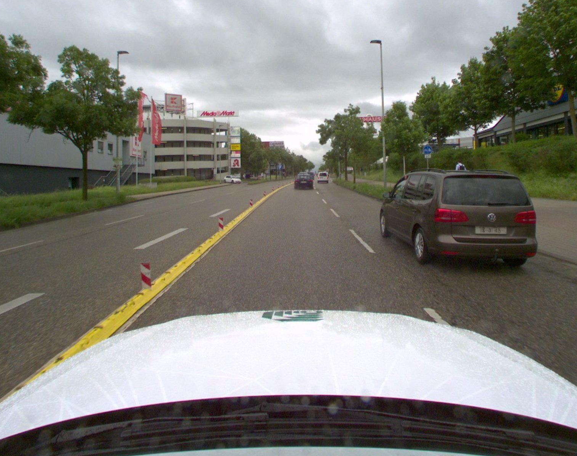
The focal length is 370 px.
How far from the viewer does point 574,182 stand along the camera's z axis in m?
17.2

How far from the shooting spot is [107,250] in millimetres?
8091

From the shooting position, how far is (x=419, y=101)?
4700cm

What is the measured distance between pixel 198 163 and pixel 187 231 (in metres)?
69.9

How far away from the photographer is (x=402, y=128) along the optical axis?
18.8 m

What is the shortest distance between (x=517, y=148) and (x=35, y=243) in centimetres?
2640

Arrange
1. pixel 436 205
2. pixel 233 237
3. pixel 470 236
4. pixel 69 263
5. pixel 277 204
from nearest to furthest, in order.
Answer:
pixel 470 236
pixel 436 205
pixel 69 263
pixel 233 237
pixel 277 204

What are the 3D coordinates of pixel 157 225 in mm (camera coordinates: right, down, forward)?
(-4151, -104, 11797)

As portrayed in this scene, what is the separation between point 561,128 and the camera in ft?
132

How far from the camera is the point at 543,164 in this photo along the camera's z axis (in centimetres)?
2087

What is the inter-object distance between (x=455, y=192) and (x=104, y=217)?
46.0 ft

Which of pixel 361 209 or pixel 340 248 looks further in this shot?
pixel 361 209

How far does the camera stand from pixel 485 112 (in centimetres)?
3536

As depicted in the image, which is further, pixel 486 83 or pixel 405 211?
pixel 486 83

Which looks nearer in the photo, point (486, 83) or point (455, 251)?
point (455, 251)

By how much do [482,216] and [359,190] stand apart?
2595cm

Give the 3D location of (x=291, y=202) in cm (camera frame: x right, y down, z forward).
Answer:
(18, -137, 1957)

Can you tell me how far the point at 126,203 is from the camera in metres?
23.9

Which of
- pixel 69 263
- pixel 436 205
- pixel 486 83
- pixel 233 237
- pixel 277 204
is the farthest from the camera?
pixel 486 83

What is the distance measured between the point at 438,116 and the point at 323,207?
3502 cm

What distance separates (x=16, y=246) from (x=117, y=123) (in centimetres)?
1279

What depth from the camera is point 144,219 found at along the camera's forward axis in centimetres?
1375

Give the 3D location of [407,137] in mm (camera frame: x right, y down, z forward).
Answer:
(6201, -4624, 18701)
